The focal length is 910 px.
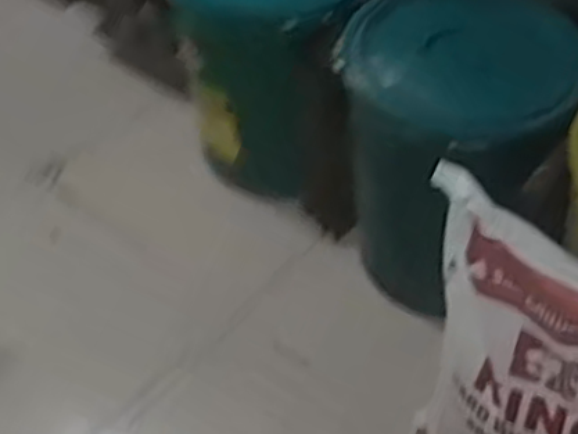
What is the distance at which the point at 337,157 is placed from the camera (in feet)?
5.799

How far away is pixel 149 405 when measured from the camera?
5.791 ft

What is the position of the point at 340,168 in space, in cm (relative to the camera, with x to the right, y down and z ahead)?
(10.4, -9.5, 178.4)

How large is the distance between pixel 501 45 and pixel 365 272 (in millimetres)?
569

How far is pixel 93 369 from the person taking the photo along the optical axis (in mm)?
1756

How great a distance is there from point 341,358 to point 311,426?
5.33 inches

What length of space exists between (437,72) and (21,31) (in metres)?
1.207

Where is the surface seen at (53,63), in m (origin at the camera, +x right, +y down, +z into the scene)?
(-0.559, -0.380, 2.330)

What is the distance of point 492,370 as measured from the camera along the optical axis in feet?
4.223

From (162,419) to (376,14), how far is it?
83.2 cm

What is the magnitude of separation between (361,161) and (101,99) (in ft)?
2.738

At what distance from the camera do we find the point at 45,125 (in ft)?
7.627

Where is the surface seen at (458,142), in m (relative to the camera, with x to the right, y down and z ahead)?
(0.269, -0.118, 1.418)

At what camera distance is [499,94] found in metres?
1.527

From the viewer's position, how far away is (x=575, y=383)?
3.980 feet

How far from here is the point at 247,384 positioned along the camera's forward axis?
1.775 meters

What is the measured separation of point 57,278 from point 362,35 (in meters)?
0.707

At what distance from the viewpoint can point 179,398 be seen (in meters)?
1.767
